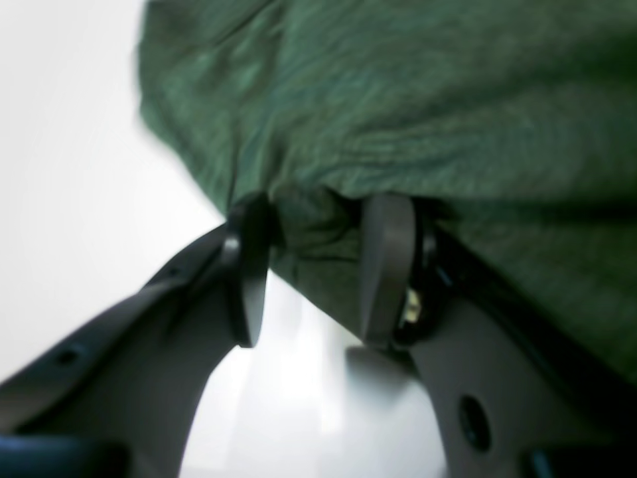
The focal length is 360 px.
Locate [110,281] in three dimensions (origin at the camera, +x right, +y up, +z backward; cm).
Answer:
(-9.2, -1.9, -16.2)

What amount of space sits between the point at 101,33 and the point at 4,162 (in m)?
0.087

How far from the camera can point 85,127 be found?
0.571 feet

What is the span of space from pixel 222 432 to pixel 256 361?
31 mm

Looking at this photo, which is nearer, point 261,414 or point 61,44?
point 261,414

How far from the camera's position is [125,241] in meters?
0.160

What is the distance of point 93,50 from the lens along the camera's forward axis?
0.579ft

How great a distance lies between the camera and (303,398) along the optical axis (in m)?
0.126

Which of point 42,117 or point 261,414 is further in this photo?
point 42,117

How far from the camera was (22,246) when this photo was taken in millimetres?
185

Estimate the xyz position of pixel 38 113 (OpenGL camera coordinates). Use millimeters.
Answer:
(-143, 64, -188)

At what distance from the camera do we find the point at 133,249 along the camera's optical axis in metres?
0.158

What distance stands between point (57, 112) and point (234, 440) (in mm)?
176

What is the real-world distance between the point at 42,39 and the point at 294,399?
0.721 ft

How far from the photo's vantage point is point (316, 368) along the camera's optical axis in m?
0.125

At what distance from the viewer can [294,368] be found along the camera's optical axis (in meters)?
0.128

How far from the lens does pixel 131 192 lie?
161 mm

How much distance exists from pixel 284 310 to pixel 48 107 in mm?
165

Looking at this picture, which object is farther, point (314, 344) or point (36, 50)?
point (36, 50)

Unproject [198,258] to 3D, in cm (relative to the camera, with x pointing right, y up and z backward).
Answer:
(-2.8, -0.5, -8.5)
